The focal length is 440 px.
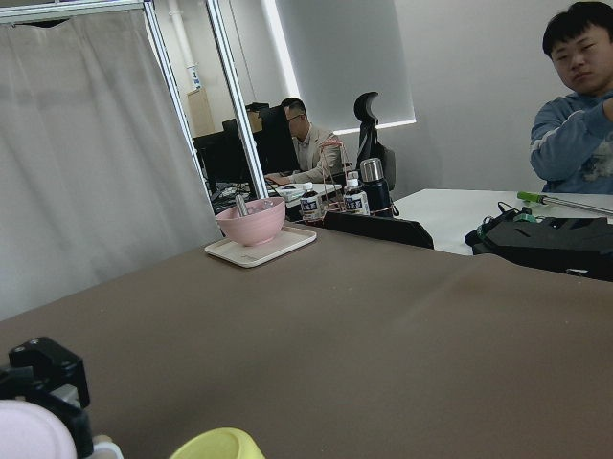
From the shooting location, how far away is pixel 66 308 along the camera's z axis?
1.085 m

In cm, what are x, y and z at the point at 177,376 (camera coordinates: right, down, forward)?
(-19.0, 21.7, 64.6)

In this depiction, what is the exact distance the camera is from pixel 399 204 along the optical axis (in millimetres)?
1661

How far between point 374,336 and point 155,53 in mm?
1685

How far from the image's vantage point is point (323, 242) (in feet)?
3.597

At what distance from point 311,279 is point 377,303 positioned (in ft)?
0.644

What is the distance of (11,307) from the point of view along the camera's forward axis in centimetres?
158.5

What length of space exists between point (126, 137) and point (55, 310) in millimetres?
907

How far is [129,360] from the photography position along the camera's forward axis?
73.1cm

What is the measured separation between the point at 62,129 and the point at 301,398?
157.9cm

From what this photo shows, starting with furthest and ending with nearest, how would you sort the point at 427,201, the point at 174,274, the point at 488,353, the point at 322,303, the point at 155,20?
the point at 155,20
the point at 427,201
the point at 174,274
the point at 322,303
the point at 488,353

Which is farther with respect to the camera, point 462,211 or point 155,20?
point 155,20

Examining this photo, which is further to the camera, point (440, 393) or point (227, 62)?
point (227, 62)

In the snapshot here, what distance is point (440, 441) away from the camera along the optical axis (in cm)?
41.2

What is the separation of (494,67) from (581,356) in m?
2.643

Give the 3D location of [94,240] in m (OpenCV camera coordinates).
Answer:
(-0.837, 0.049, 1.738)

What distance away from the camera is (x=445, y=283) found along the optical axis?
0.720 metres

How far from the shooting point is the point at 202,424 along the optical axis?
524mm

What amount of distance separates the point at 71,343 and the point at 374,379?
636 millimetres

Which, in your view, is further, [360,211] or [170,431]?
[360,211]

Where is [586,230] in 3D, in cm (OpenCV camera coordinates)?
(47.0, 0.5, 74.5)

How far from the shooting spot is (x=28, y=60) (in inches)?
63.32

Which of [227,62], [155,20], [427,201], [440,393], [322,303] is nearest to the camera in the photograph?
[440,393]
